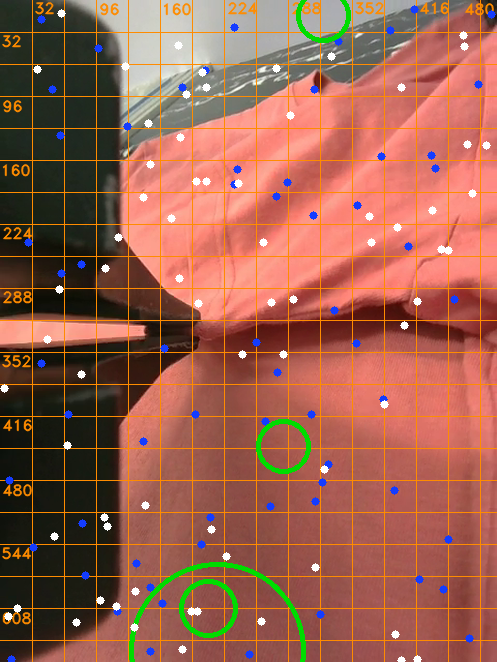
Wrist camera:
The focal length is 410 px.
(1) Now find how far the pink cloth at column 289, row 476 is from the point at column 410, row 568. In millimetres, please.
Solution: About 37 mm.
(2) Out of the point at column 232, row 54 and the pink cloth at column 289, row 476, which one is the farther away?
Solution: The point at column 232, row 54.
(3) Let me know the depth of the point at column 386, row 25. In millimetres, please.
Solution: About 396 mm.
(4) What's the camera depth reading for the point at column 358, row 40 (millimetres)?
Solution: About 396 mm.
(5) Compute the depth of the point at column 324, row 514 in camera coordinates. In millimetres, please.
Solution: About 104 mm.
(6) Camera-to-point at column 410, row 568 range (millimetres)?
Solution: About 90 mm.
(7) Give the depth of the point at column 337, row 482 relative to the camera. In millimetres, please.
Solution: About 109 mm.
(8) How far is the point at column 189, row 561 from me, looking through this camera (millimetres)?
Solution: About 109 mm.
